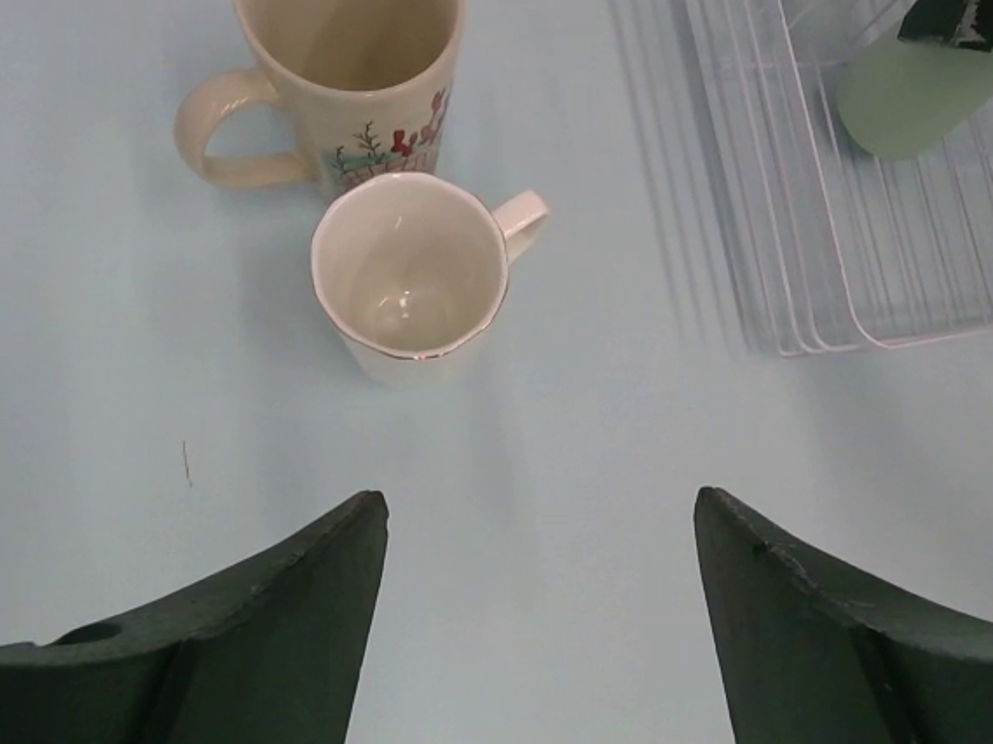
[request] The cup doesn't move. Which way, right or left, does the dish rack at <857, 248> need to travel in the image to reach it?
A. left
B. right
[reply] A
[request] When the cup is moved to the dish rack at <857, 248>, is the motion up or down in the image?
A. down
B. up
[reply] A
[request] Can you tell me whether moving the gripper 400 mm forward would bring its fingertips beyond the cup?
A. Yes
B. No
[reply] A
